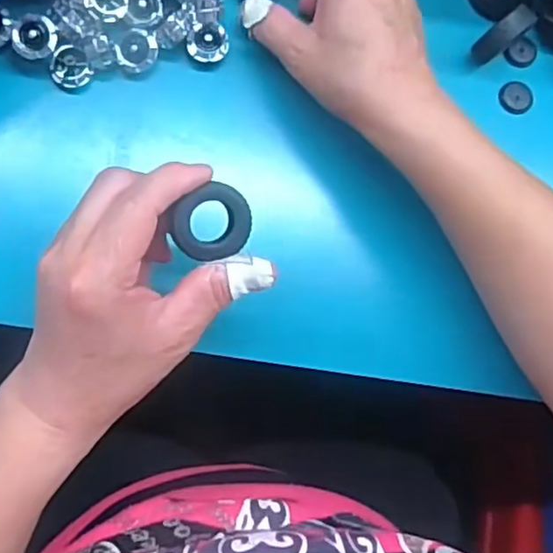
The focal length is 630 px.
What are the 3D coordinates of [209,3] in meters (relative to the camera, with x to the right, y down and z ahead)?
(-0.041, -0.164, 0.361)

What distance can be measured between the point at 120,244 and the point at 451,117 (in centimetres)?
18.2

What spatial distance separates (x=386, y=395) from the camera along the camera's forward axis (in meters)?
0.554

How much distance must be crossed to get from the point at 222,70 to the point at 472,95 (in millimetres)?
165

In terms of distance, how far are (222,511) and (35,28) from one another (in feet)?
0.933

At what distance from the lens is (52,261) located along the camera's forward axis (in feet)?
0.841

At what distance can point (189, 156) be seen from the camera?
371 millimetres

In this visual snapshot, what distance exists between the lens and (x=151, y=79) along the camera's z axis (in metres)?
0.366

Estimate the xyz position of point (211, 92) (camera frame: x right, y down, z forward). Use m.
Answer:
(-0.041, -0.113, 0.373)

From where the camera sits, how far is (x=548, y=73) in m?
0.419

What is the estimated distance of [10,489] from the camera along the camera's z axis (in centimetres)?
29.0

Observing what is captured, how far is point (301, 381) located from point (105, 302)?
32.4cm

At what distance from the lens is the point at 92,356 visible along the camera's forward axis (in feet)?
0.877

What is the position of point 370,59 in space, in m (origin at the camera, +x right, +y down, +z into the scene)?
(0.046, -0.111, 0.317)

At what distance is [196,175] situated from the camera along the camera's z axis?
278mm

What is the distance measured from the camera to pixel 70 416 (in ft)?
0.908
